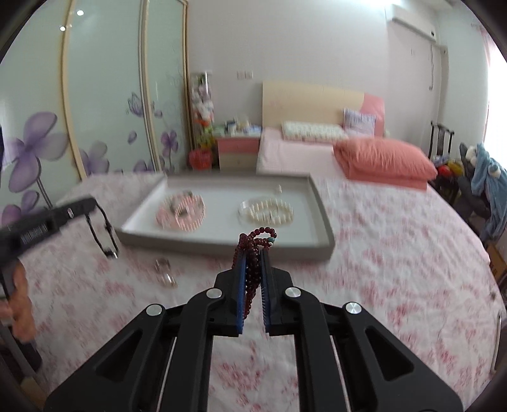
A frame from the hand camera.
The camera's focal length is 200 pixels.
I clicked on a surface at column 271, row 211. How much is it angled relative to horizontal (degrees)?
5
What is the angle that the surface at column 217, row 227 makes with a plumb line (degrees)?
89
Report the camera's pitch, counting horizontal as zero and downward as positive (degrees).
34
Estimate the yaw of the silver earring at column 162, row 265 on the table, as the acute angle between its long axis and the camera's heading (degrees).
32
